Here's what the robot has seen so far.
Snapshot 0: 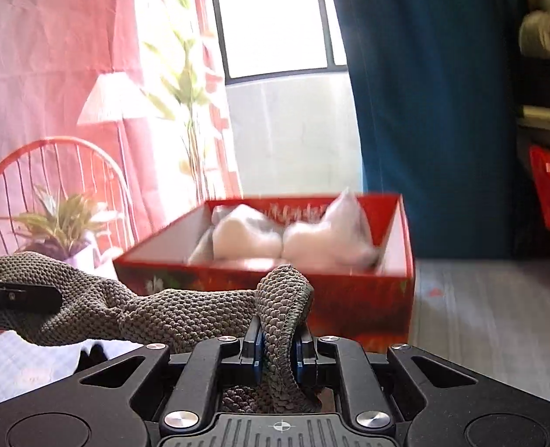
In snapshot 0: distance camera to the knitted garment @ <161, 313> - 14.5 cm.
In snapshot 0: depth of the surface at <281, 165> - 213.9 cm.
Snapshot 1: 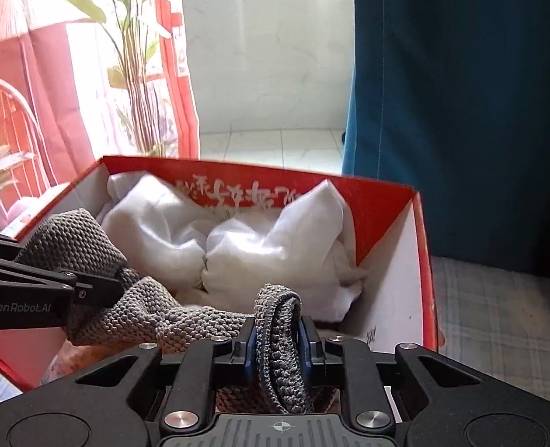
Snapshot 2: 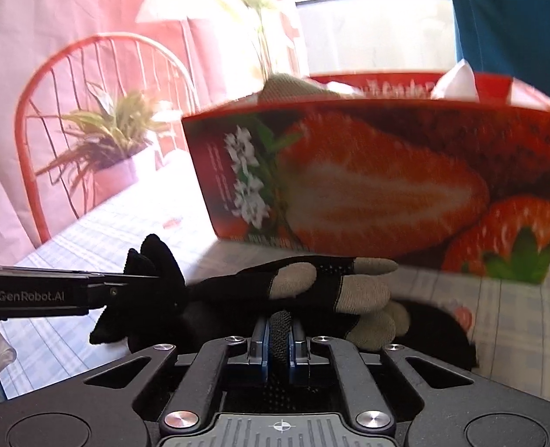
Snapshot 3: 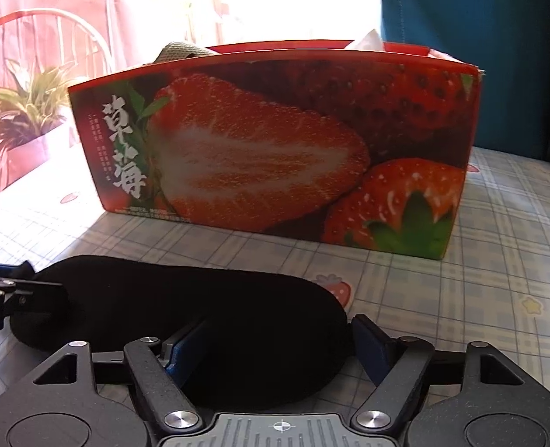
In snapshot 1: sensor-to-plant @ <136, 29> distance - 62.8 cm.
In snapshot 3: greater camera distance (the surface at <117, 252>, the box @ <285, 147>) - The surface at <117, 252>.
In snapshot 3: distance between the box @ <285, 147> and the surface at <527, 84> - 39.9 cm.
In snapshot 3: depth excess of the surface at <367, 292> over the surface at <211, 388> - 6.4 cm.
